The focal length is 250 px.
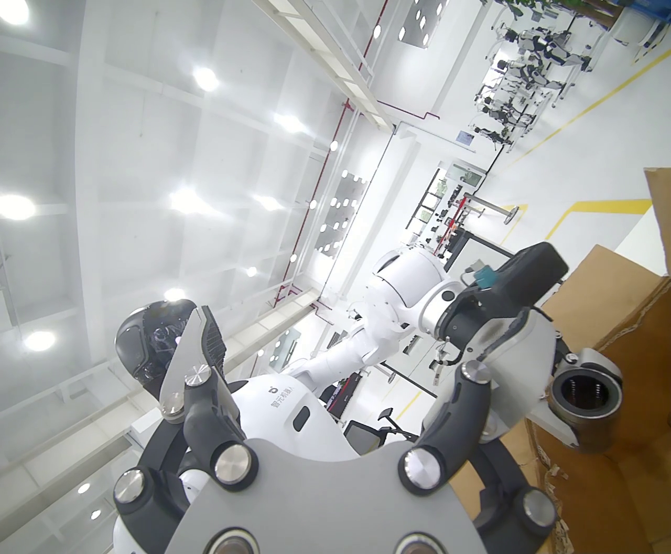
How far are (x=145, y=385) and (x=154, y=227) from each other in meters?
3.069

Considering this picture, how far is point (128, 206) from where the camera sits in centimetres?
256.3

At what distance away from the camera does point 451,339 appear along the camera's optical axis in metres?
0.301

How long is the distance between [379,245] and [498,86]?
3.560 m

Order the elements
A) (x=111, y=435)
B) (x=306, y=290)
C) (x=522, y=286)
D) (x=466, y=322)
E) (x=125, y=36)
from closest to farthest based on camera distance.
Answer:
(x=522, y=286) → (x=466, y=322) → (x=125, y=36) → (x=111, y=435) → (x=306, y=290)

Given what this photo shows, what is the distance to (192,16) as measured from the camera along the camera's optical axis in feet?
7.523

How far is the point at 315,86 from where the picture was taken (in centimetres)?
401.8

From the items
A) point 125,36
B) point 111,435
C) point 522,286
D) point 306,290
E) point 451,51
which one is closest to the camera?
point 522,286

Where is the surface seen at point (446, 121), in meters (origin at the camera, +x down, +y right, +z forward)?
(-2.614, 1.891, 4.858)

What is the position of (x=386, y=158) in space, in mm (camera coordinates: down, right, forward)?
(-2165, 854, 5465)

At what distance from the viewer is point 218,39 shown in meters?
2.585

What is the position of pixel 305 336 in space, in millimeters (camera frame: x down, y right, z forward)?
(1854, -972, 6280)

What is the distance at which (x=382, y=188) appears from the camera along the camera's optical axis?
5638 millimetres

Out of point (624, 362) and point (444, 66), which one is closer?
point (624, 362)

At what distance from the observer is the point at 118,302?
2.868m

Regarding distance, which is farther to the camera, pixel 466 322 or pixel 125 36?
pixel 125 36

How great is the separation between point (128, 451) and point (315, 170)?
5299 millimetres

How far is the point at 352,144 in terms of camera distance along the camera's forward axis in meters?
5.661

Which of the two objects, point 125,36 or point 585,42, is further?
point 585,42

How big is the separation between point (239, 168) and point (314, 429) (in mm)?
3709

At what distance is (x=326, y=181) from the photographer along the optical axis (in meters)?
5.377

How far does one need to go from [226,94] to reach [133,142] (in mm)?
1191

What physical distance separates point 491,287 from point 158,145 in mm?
3373
